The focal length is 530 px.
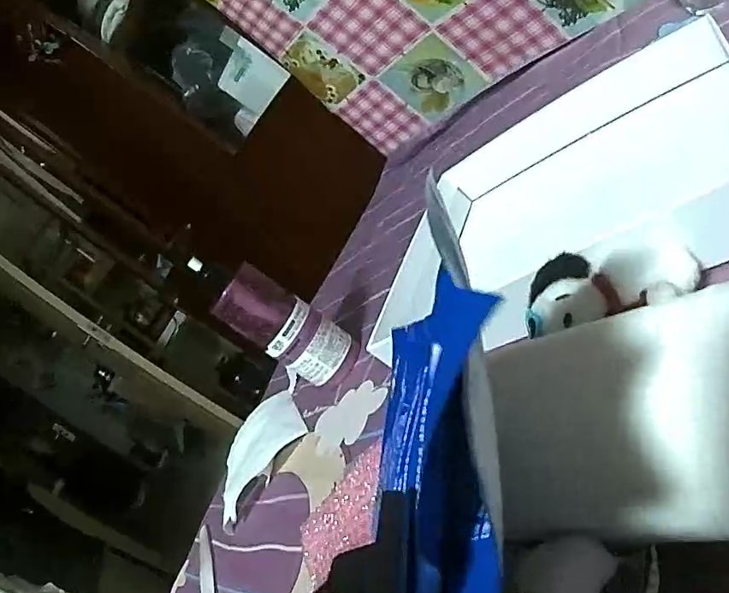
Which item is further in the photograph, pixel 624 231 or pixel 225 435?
pixel 225 435

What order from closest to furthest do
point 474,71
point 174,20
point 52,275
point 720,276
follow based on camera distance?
point 720,276 → point 474,71 → point 174,20 → point 52,275

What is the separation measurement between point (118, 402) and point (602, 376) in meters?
3.622

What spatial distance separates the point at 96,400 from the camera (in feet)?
10.461

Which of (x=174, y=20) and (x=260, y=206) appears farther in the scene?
(x=260, y=206)

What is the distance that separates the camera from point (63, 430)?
10.016 feet

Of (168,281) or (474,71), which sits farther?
(168,281)

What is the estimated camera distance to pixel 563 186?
351mm

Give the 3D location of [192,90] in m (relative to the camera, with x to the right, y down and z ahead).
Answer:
(-0.341, -0.413, 0.948)

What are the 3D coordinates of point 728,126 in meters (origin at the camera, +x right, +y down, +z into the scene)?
(0.203, -0.108, 0.239)

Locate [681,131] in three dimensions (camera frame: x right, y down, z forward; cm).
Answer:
(19.2, -11.1, 27.4)

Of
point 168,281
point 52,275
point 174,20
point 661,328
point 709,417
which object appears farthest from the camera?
point 52,275

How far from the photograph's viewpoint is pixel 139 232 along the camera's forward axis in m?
1.397

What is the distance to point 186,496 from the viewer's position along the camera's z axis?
292.0 cm

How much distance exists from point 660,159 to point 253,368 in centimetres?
264.3

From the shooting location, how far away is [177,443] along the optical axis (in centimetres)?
326.2

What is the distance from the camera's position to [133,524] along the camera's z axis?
9.320 feet

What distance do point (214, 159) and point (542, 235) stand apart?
85.8 centimetres

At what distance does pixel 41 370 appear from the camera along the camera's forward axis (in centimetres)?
296.6

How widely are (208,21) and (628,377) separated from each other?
37.67 inches

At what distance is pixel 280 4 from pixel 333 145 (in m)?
0.299

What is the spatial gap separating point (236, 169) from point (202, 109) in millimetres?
148

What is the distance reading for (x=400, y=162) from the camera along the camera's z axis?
0.809 metres
